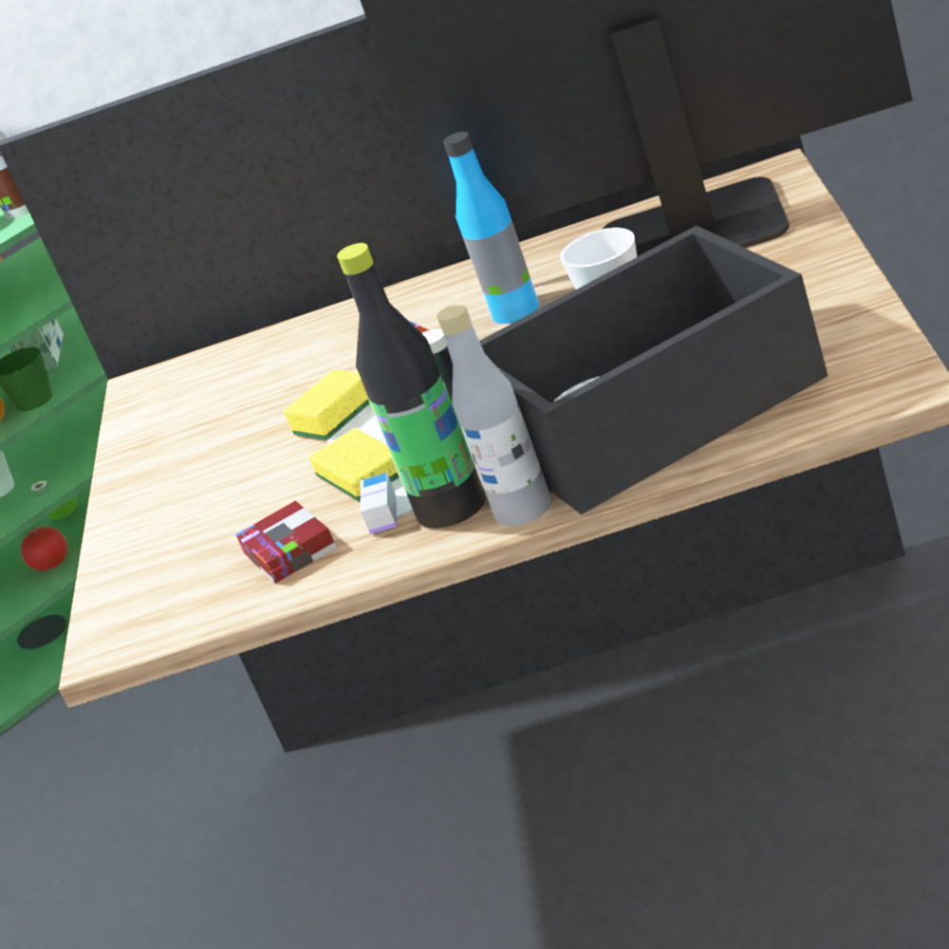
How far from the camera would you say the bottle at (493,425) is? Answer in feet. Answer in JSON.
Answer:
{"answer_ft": 6.3}
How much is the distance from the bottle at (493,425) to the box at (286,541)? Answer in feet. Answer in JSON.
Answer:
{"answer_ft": 0.9}
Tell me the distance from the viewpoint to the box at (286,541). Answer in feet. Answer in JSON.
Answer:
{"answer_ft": 6.7}
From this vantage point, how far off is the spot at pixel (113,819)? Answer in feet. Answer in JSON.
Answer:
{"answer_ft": 9.7}
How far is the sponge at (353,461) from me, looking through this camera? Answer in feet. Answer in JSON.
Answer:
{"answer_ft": 7.0}
